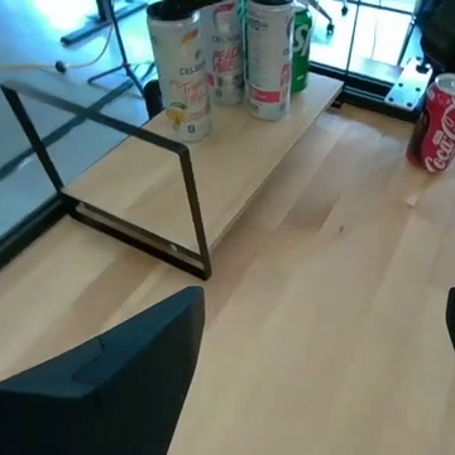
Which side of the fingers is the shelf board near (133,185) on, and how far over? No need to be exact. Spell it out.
Left: nineteen centimetres.
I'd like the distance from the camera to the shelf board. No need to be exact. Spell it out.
Forty-eight centimetres.
